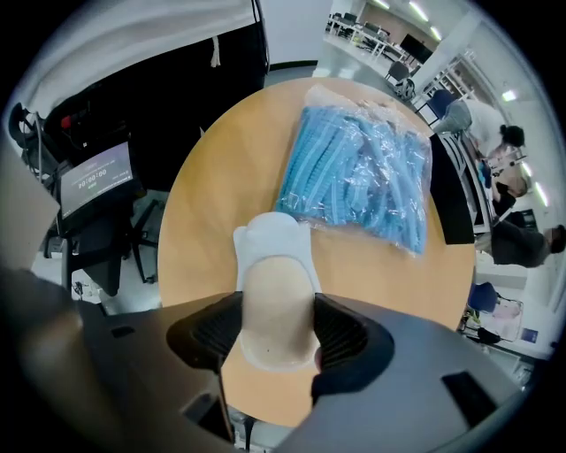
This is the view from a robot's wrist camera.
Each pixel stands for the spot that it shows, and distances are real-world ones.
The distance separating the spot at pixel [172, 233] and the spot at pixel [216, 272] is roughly 8.0 centimetres.
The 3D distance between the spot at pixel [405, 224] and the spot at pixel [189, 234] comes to 28.4 centimetres.
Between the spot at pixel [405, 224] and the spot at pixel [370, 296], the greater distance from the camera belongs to the spot at pixel [370, 296].
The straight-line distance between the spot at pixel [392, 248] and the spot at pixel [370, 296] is 8.5 centimetres.
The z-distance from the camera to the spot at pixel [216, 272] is 15.3 centimetres.
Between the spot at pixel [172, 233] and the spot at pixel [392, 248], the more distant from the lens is the spot at pixel [392, 248].
